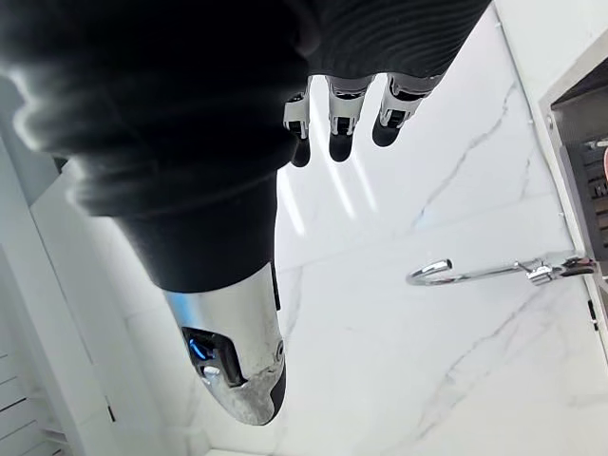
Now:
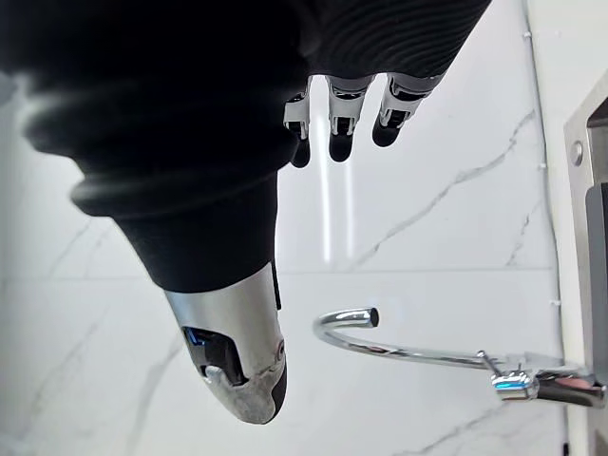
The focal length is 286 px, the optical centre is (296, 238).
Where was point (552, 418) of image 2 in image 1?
[577, 286]
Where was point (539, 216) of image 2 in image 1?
[536, 157]
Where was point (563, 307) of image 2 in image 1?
[566, 216]
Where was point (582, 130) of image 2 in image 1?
[549, 109]
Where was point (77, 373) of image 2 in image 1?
hidden
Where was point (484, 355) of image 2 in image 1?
[518, 263]
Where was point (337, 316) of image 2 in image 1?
[422, 270]
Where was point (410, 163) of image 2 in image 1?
[431, 143]
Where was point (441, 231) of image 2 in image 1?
[467, 186]
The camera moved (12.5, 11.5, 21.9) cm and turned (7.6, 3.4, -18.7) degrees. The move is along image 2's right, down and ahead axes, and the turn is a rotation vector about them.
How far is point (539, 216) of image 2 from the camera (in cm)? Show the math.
Same point in image 1: (536, 157)
Lens distortion: small
Without the rotation = (536, 157) rotated by (-7.6, -3.4, 18.7) degrees = (513, 272)
Shift in y = 272 - 216 = 56 px
Pixels from centre = 272 - 238 = 34 px
Depth = (focal length × move down - pixels from centre × move ahead) / shift = (286 × 11.5 - 34 × 21.9) / 56 = (3289 - 744.6) / 56 = 2544.4 / 56 = 45.4 cm
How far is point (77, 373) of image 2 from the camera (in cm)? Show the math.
Same point in image 1: hidden, so can't triangulate
Depth ≈ 92.8 cm
